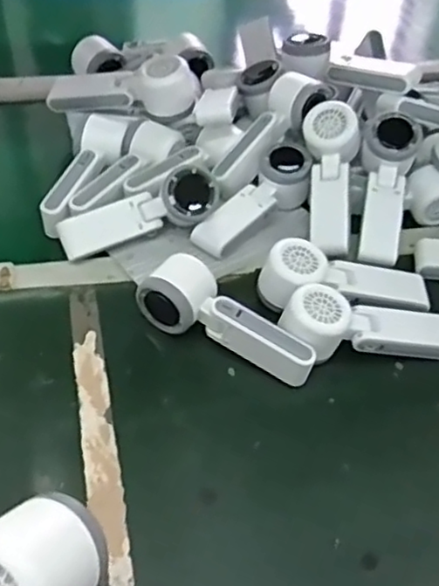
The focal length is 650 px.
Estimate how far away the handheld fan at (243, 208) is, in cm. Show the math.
Edge pixels: (308, 152), (208, 254)
Actual size ≈ 15.3 cm
Size in the image = √((308 − 208)² + (254 − 152)²) = 143 px
Depth = focal length × actual size ÷ size in the image = 650 × 15.3 ÷ 143 = 69.5 cm
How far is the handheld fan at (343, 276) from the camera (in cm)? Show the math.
Edge pixels: (257, 280), (424, 281)
Actual size ≈ 16.2 cm
Size in the image = √((424 − 257)² + (281 − 280)²) = 167 px
Depth = focal length × actual size ÷ size in the image = 650 × 16.2 ÷ 167 = 63.1 cm
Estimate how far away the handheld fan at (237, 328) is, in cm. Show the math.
Edge pixels: (151, 272), (299, 387)
Actual size ≈ 17.0 cm
Size in the image = √((299 − 151)² + (387 − 272)²) = 187 px
Depth = focal length × actual size ÷ size in the image = 650 × 17.0 ÷ 187 = 59.1 cm
